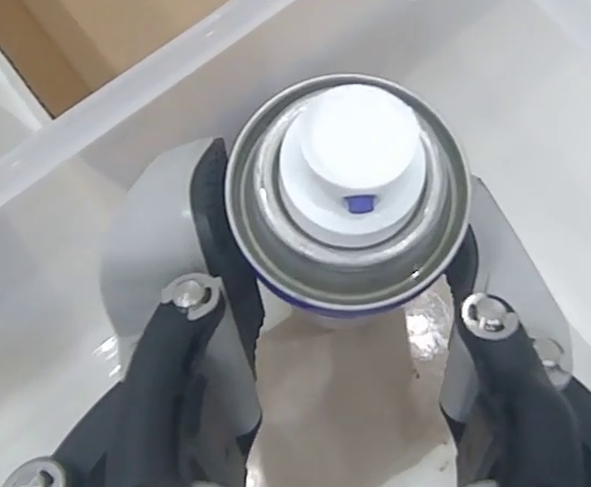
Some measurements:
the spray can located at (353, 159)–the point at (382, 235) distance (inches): 0.7
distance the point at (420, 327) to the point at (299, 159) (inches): 4.2
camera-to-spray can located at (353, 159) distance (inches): 3.3
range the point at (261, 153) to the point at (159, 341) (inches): 1.5
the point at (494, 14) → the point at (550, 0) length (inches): 0.6
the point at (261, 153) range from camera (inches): 3.9
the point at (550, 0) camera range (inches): 3.8
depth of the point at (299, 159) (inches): 3.6
